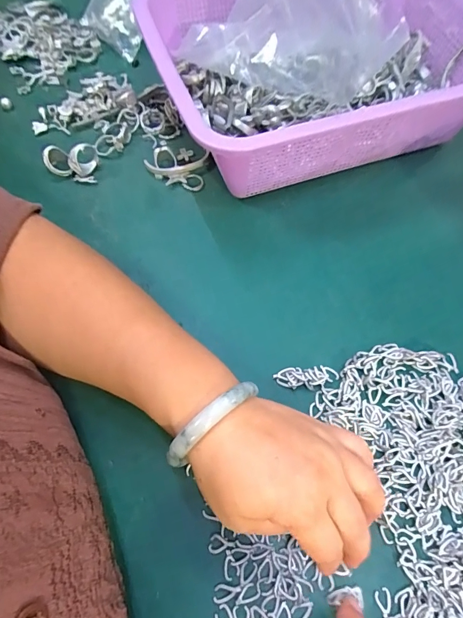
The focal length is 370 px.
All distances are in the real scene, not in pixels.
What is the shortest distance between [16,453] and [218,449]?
9.2cm

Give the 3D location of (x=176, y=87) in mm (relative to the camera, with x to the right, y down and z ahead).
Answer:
(-38, -159, 305)

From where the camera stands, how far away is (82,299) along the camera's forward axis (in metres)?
0.23

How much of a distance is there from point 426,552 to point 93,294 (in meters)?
0.27

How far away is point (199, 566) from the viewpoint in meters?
0.21

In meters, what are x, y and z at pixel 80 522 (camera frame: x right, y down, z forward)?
(-0.073, 0.105, 0.172)

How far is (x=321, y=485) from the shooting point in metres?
0.17

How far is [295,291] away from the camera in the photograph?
320 millimetres

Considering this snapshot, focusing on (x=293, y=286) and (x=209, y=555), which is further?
(x=293, y=286)

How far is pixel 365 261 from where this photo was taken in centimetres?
33.5

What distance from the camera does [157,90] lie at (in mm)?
423

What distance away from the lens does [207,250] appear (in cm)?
33.6

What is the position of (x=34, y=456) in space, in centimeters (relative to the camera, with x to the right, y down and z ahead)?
(-9.1, 7.1, 17.2)

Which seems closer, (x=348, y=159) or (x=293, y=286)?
(x=293, y=286)

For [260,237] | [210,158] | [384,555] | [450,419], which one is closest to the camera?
[384,555]

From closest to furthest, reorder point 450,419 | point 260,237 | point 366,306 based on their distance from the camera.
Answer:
point 450,419, point 366,306, point 260,237

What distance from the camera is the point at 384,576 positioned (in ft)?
0.67

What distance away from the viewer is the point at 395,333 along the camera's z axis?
296 mm

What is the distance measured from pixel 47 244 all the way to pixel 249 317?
0.15 metres

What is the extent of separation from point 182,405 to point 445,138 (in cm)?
38.0

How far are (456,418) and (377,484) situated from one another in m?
0.10

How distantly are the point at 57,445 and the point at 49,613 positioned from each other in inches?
2.91

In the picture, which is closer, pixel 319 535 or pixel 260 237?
pixel 319 535
